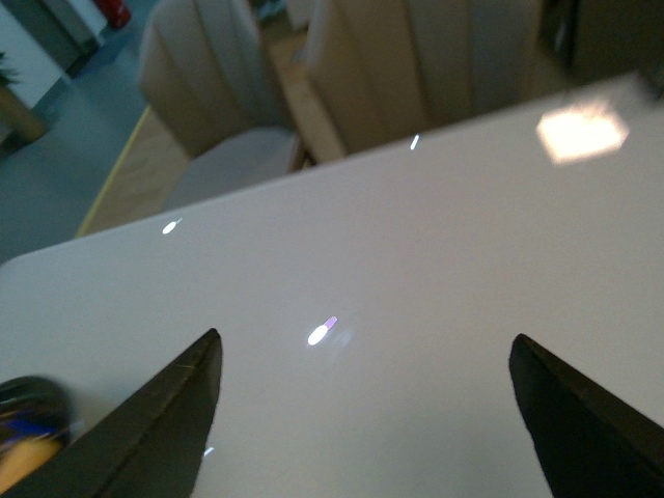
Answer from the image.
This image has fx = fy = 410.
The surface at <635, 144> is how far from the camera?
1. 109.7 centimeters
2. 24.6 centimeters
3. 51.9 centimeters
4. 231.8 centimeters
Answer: 3
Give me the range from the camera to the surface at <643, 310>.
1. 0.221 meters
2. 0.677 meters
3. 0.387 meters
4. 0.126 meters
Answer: 3
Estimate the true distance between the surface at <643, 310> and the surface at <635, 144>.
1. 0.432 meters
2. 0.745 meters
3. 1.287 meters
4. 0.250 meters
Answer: 4
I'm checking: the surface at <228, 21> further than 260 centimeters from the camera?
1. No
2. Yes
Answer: 1
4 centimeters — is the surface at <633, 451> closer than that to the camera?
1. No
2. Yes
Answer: 1
